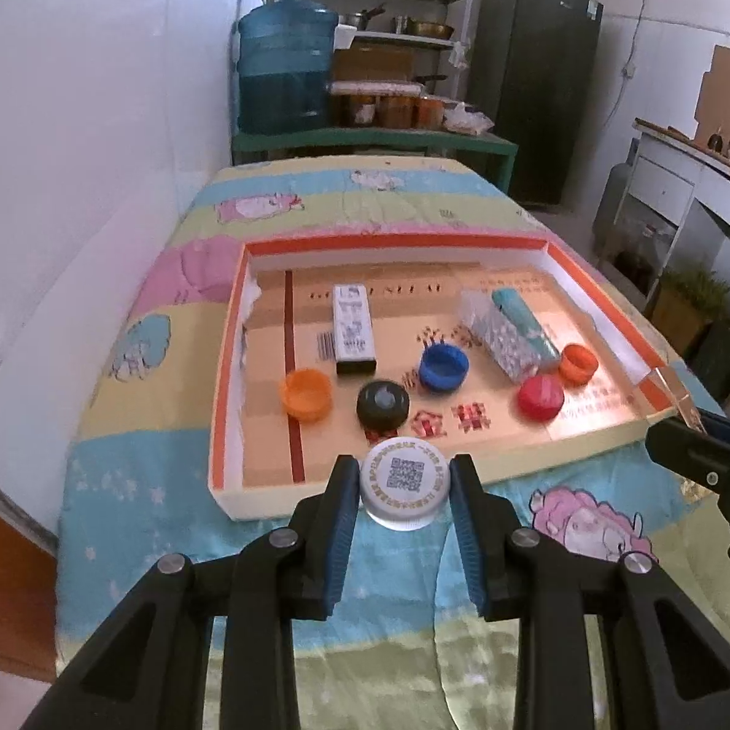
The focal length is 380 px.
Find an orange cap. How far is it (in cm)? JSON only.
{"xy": [306, 393], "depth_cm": 20.6}
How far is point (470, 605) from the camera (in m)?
0.143
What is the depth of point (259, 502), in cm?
14.7
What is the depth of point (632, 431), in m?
0.201
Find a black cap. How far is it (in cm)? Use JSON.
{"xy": [384, 403], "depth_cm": 20.5}
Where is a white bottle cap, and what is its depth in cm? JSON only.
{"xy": [404, 485], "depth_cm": 11.3}
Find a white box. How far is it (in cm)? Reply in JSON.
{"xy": [354, 329], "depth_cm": 24.1}
